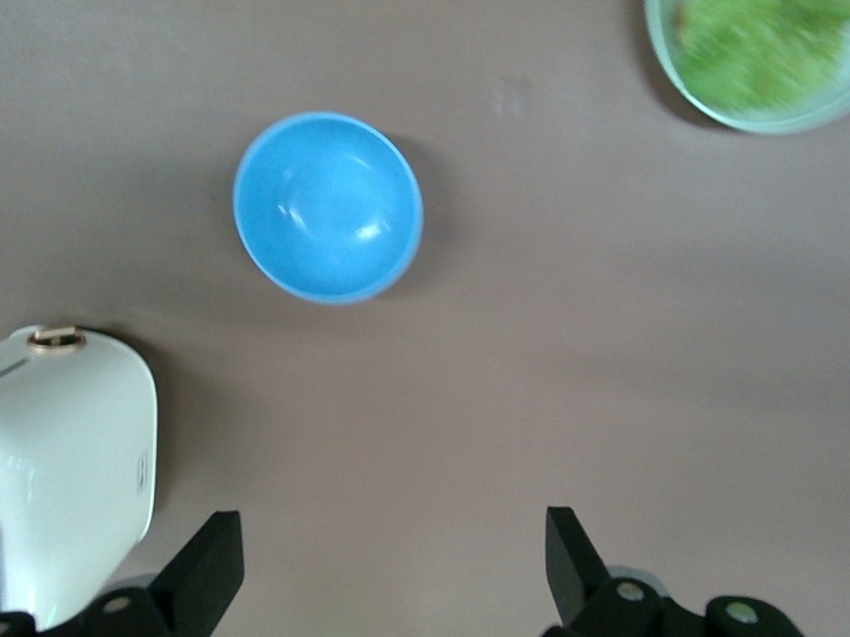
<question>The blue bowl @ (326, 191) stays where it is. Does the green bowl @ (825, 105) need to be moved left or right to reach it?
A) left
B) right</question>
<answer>A</answer>
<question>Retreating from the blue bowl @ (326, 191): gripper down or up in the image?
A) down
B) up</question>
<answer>A</answer>
